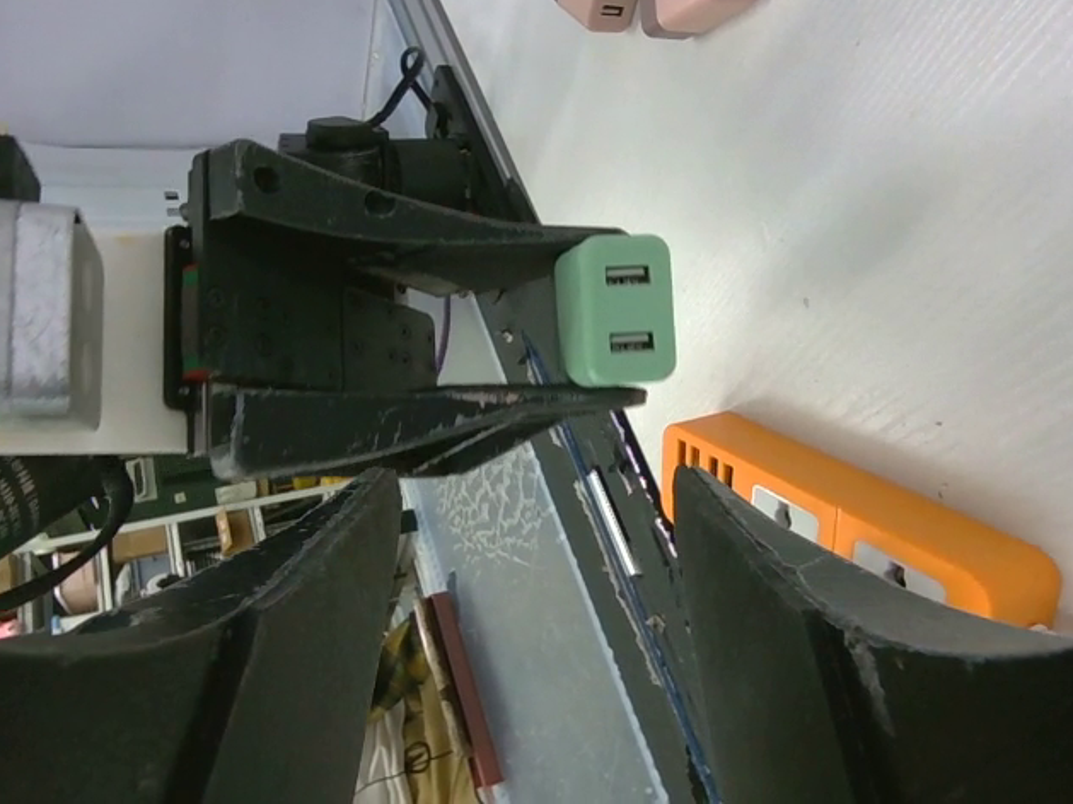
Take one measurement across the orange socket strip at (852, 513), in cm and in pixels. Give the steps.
Actual size ~ 15.5 cm
Opposite edges: (664, 454), (1059, 578)
Size in the image = sqrt((1059 - 664)**2 + (578 - 454)**2) = 414 px
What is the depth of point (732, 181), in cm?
31.4
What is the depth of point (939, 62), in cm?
22.4
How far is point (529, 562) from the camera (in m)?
0.587
